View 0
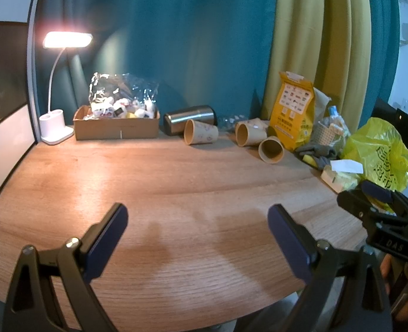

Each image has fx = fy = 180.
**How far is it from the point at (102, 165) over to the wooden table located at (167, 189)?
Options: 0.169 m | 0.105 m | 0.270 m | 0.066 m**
0.169 m

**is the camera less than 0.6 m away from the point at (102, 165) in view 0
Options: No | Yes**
Yes

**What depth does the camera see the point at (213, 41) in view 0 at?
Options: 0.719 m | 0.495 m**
0.495 m

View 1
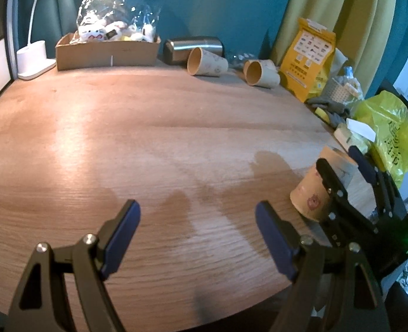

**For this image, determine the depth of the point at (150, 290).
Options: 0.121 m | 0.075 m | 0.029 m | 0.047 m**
0.121 m

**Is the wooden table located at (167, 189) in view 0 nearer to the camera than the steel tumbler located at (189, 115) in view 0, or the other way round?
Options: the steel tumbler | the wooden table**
the wooden table

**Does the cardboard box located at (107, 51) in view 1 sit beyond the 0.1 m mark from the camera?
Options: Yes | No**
Yes

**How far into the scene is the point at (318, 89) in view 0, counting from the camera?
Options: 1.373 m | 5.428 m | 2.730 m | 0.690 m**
0.690 m

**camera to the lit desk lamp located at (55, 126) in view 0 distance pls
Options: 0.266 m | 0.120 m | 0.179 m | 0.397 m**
0.397 m

